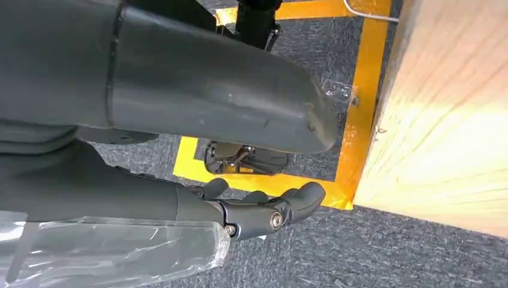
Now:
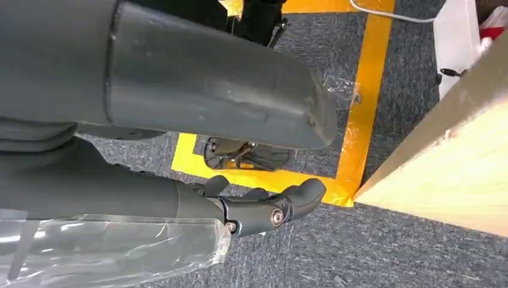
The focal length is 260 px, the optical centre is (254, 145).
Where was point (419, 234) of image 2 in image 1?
[420, 236]
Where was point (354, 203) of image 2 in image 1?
[354, 206]
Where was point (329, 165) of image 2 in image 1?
[328, 169]
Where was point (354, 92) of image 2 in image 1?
[351, 95]
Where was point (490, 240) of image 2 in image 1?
[493, 242]
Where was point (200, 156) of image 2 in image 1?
[201, 161]
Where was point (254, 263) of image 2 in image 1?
[254, 267]
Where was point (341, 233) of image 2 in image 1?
[341, 236]
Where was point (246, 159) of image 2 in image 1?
[245, 163]
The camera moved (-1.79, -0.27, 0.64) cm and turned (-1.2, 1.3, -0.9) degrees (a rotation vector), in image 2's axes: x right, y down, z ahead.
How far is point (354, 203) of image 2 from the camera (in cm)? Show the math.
In image 1: (354, 206)
Lens distortion: small
Without the rotation = (354, 206) rotated by (1.2, -1.3, 0.9) degrees = (346, 201)
Parallax in x = 346 − 354 = -8 px, too small to triangulate
Depth ≈ 58.8 cm
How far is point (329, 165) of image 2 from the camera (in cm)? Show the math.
In image 1: (328, 169)
Lens distortion: small
Without the rotation = (328, 169) rotated by (1.2, -1.3, 0.9) degrees = (321, 164)
Parallax in x = 321 − 329 = -8 px, too small to triangulate
Depth ≈ 62.5 cm
